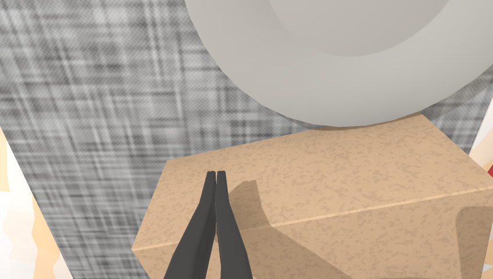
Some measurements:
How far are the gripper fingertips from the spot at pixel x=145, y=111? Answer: 7.9 centimeters
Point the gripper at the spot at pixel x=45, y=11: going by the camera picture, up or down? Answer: up
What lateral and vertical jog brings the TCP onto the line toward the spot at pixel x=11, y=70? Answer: left 12.5 centimeters, then up 4.2 centimeters
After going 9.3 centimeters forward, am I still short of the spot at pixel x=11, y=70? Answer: no
